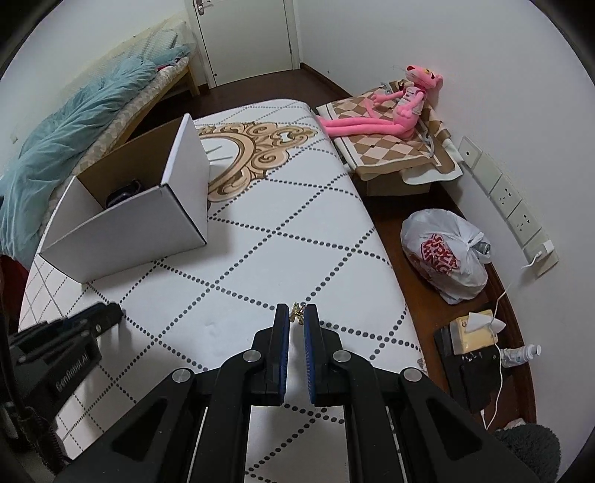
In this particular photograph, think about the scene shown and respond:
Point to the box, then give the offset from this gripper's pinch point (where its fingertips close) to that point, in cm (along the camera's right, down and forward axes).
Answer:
[130, 226], offset (-12.4, -5.6, 0.8)

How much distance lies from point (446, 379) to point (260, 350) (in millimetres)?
618

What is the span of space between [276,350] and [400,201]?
79.7cm

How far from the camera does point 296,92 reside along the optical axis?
1.388 m

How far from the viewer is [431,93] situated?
0.522 meters

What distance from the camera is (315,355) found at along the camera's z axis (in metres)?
0.076

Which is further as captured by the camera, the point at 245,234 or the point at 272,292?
the point at 245,234

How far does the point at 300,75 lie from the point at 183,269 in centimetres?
221.9

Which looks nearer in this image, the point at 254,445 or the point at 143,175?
the point at 254,445

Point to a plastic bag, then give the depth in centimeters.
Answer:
(446, 256), 43.6 centimeters

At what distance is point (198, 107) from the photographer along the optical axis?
1.472 metres

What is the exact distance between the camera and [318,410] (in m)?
0.112

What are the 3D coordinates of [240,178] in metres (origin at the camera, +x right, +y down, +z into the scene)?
(-0.056, -0.075, 0.219)

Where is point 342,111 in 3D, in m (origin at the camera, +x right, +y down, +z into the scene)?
(0.168, -0.507, 0.701)

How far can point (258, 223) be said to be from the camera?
186mm

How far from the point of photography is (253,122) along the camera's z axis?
286 millimetres

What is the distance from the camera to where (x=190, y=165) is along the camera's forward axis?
17.0 centimetres

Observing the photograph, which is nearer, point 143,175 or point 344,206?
point 344,206

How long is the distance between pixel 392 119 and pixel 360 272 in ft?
2.445

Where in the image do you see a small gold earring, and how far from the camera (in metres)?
(296, 311), 0.141 metres

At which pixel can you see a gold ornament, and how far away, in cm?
[253, 148], 24.7 cm

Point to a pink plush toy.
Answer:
[394, 108]
